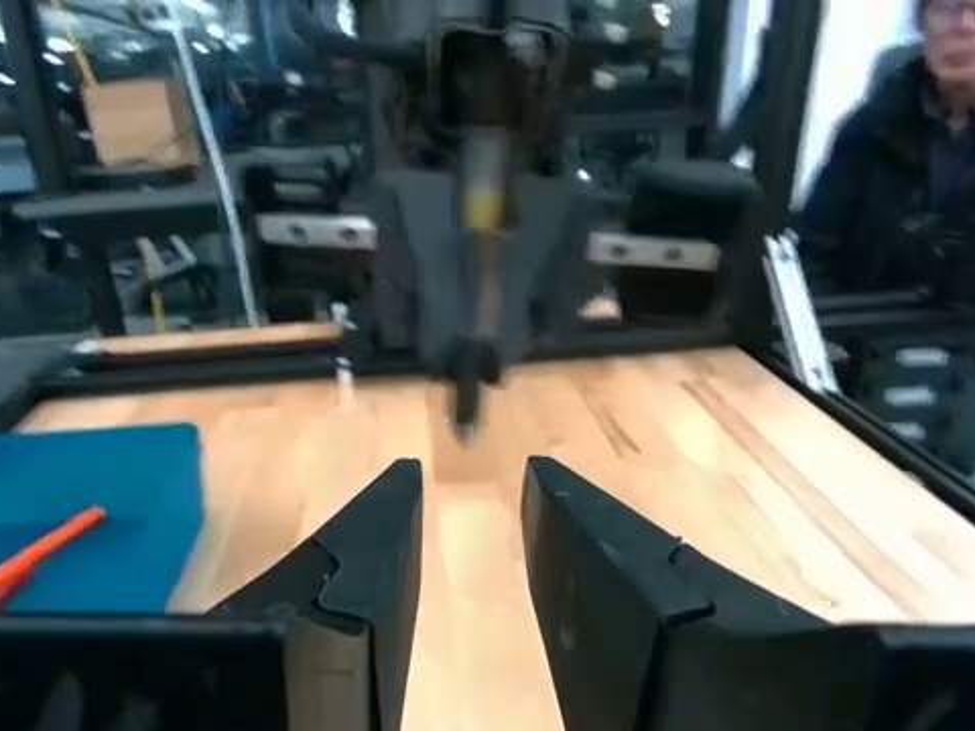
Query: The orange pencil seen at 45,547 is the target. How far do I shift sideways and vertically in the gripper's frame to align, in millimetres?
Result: 250 mm to the left / 196 mm down.
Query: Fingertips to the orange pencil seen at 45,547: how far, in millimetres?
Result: About 412 mm.
